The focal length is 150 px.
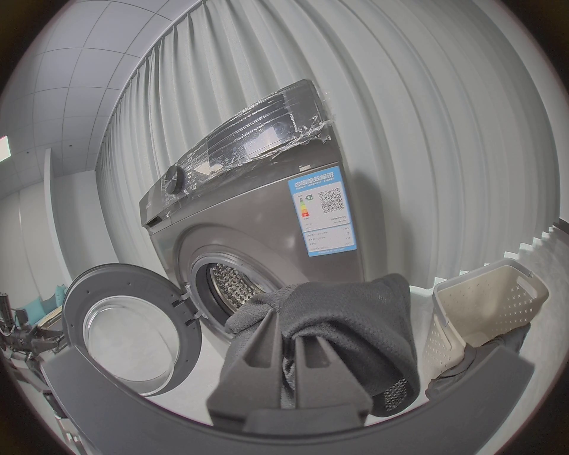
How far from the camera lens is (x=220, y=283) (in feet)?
1.577

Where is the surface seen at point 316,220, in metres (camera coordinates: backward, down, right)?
(-0.199, -0.009, 0.041)

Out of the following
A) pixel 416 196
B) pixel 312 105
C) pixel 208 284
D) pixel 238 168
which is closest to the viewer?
pixel 312 105

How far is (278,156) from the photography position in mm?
186

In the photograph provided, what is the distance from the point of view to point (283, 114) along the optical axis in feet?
0.548

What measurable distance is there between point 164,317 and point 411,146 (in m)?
1.122

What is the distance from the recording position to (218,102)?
710mm

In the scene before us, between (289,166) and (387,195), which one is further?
(387,195)

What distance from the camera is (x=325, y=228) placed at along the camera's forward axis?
0.198 m

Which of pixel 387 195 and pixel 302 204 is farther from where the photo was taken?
pixel 387 195

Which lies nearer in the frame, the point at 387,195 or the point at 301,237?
the point at 301,237

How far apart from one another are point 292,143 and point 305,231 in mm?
115

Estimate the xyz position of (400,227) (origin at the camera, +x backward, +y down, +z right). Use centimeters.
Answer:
(-65.9, 0.1, 57.9)

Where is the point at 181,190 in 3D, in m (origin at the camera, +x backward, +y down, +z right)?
(-0.265, -0.073, -0.205)

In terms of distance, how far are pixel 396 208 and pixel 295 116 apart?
0.706 meters

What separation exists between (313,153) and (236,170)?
0.364 feet

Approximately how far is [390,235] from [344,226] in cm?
61.3

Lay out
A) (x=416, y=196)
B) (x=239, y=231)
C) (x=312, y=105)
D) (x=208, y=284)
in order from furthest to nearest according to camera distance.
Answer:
(x=416, y=196)
(x=208, y=284)
(x=239, y=231)
(x=312, y=105)

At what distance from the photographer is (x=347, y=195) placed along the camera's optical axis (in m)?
0.177

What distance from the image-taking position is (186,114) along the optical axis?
0.796m

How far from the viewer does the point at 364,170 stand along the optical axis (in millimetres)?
624

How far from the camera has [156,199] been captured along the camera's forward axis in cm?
32.3

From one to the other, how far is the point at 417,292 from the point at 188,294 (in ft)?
3.634
